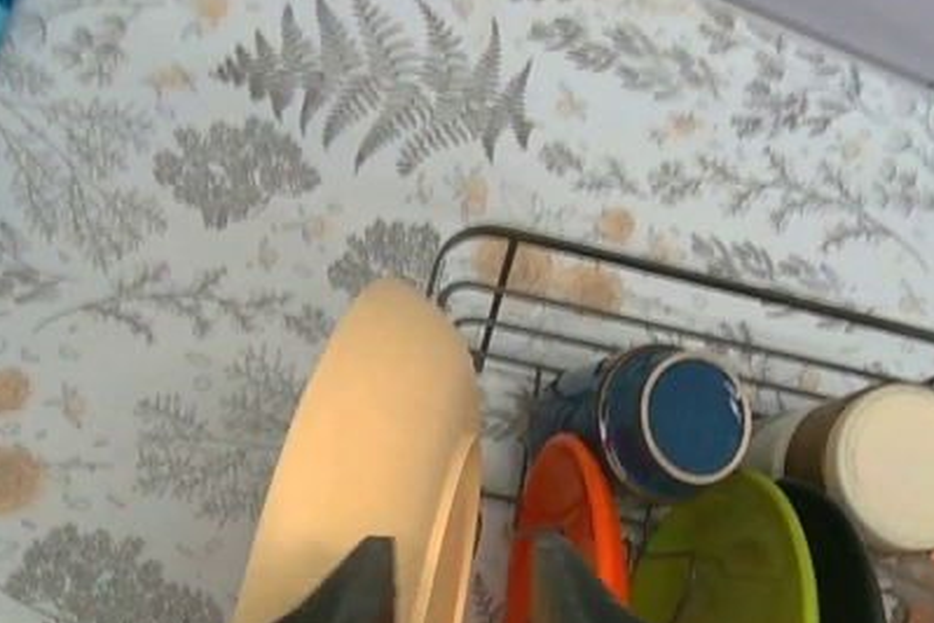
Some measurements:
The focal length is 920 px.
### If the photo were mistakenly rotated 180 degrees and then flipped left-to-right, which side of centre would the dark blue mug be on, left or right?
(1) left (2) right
2

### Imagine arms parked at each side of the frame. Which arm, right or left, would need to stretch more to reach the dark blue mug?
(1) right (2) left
2

